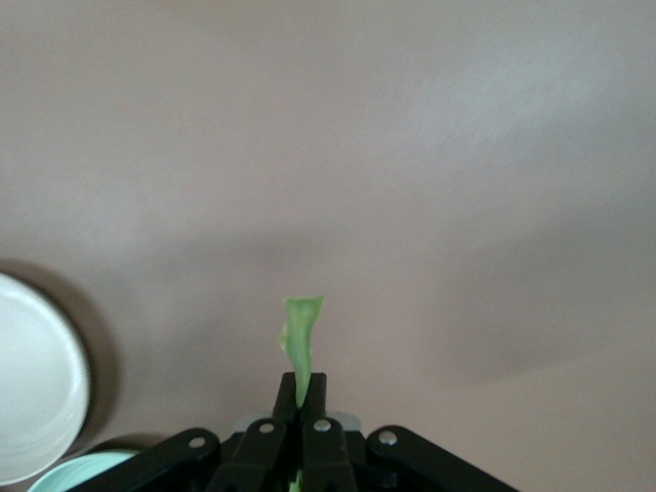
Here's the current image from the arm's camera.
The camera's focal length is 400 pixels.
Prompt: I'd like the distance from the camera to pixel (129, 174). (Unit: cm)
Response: 32.4 cm

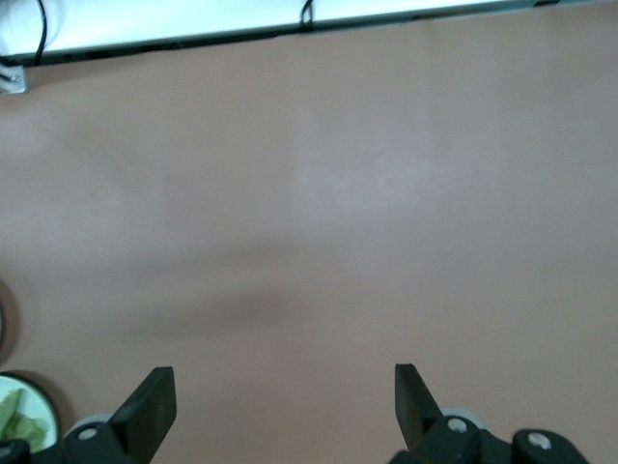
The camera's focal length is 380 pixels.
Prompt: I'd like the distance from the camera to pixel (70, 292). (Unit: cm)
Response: 61.0 cm

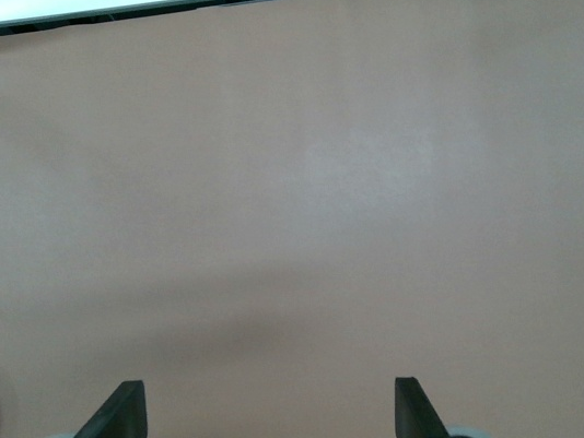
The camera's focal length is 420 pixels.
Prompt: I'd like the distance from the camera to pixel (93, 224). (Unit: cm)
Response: 66.5 cm

